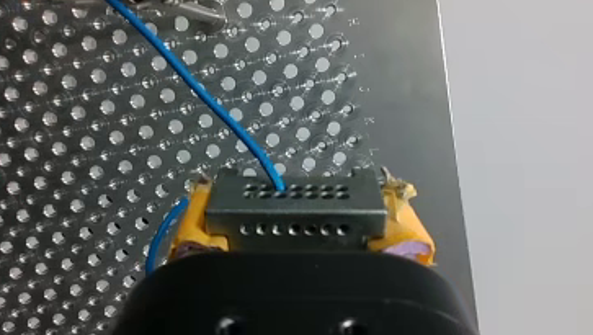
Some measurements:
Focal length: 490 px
Is the spot at (x=314, y=35) or the spot at (x=479, y=324) the nearer one?
Answer:
spot at (x=314, y=35)
What is the distance between the camera and the spot at (x=481, y=270) (cm)?
Answer:
33.9
Where along the depth axis is the spot at (x=541, y=334), counting from the camera (cm)?
Answer:
34.9
please estimate depth for the spot at (x=25, y=296)
In cm, please.
Answer:
35.4
What's the depth of the spot at (x=75, y=185) in this frame (cm)?
Answer:
33.2
